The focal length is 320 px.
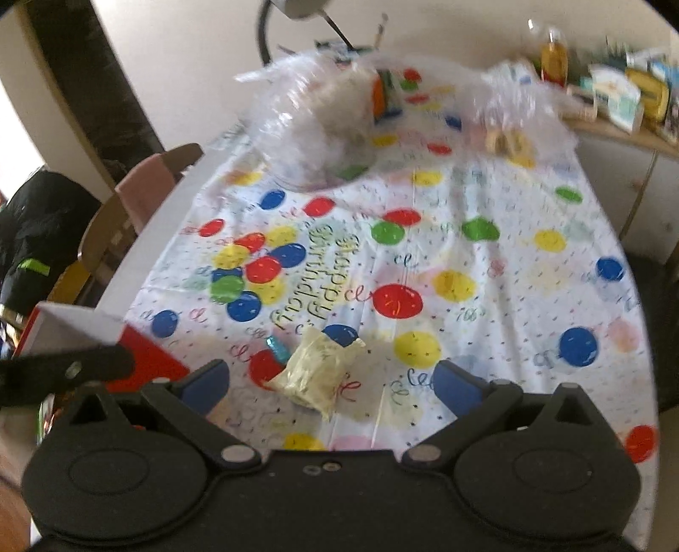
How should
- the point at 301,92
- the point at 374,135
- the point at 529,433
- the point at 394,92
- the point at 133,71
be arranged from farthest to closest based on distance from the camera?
1. the point at 133,71
2. the point at 394,92
3. the point at 374,135
4. the point at 301,92
5. the point at 529,433

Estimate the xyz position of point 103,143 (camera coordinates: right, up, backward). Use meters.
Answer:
(-2.221, 1.411, -2.211)

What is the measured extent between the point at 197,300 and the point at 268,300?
106 mm

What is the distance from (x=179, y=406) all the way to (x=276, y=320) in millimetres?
271

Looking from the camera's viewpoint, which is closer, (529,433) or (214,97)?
(529,433)

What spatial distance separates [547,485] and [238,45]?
3.391 ft

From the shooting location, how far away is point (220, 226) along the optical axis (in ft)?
1.533

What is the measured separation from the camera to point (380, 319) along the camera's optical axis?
1.018 feet

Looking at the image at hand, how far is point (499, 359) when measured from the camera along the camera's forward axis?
257mm

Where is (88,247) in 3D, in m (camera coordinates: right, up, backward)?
(-0.578, 0.099, -0.577)

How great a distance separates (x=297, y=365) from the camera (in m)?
0.263

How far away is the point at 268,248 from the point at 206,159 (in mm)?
400

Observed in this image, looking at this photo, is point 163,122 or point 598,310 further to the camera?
point 163,122

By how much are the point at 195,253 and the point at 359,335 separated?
287mm

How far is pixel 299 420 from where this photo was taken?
0.882 feet

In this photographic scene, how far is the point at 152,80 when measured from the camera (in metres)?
0.793

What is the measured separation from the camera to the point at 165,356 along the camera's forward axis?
0.286 metres

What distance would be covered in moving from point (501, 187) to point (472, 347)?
0.829ft

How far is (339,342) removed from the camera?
307 millimetres

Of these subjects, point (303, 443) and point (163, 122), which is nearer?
point (303, 443)

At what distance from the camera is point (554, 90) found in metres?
0.294

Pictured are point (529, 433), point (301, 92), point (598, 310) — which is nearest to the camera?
point (529, 433)

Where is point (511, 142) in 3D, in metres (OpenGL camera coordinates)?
(0.273, 0.224, -0.390)
